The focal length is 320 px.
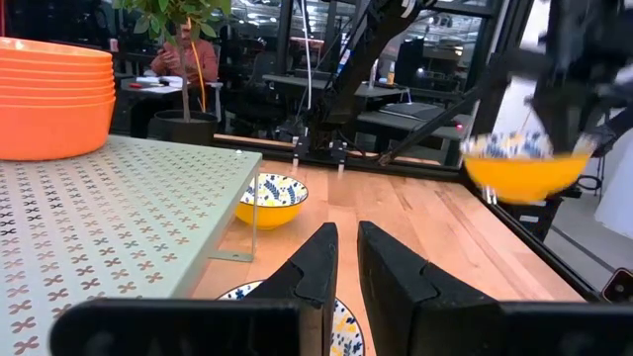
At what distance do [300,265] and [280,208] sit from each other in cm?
37.1

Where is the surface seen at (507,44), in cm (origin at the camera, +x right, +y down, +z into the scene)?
(37.9, -27.7, 63.8)

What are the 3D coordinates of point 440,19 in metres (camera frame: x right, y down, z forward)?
(1.183, -1.582, 3.097)

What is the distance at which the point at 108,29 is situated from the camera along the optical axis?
292.6cm

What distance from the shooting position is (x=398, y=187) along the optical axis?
704 millimetres

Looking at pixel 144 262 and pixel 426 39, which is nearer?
pixel 144 262

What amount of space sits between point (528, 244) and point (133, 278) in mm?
616

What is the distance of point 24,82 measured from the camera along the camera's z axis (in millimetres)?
237

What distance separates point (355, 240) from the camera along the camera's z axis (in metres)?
0.47

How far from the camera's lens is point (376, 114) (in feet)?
3.69

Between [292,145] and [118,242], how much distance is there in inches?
26.72

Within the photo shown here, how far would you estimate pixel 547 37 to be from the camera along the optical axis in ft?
1.09

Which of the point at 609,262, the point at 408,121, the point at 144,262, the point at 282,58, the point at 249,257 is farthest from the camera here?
the point at 609,262

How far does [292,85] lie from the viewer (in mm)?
1310

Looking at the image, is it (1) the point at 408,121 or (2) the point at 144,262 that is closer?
(2) the point at 144,262

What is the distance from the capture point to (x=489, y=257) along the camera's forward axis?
19.01 inches

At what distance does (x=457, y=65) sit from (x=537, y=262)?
3161 millimetres

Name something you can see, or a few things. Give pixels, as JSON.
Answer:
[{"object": "bowl", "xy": [524, 167]}]
